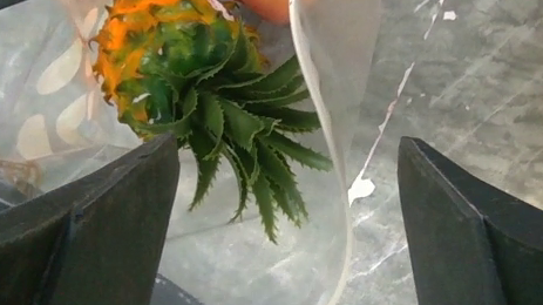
1. How far in front of the tool tip does the pineapple sit along the approach axis, ignoring sideways offset?
4.5 cm
2. Left/right offset of the pineapple with respect to the end effector?
Left 4.0 cm
